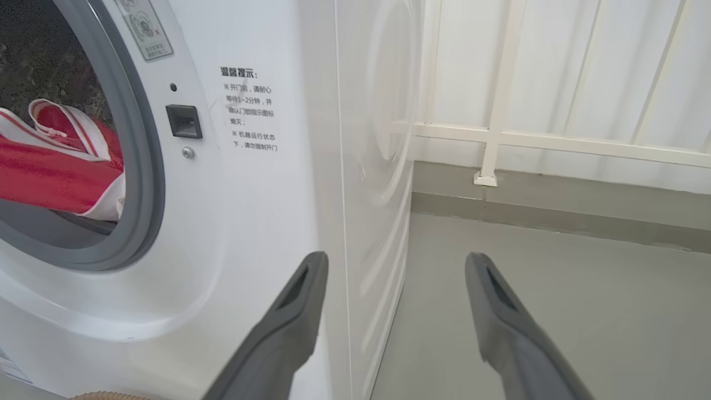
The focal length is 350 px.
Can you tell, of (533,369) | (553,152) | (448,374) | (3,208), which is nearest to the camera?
(533,369)

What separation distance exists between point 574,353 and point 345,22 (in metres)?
0.700

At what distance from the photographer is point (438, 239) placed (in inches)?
39.00

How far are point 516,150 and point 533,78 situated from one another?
0.243 m

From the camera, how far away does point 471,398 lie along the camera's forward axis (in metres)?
0.539

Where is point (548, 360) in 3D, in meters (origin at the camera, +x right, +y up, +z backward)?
(0.038, -0.032, -0.063)

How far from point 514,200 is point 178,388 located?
976 millimetres

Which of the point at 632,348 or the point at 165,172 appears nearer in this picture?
the point at 165,172

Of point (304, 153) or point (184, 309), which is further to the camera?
point (184, 309)

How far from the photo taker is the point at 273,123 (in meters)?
0.214

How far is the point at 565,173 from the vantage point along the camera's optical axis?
1.180 metres

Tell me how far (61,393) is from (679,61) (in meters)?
1.571

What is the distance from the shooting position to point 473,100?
1114 mm

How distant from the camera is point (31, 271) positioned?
16.27 inches

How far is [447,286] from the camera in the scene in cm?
79.6

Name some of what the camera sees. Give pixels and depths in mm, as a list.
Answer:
- clothes (33, 164): 336 mm

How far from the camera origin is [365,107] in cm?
31.8

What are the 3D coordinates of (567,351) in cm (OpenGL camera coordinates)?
(41.5, -29.6, -61.5)
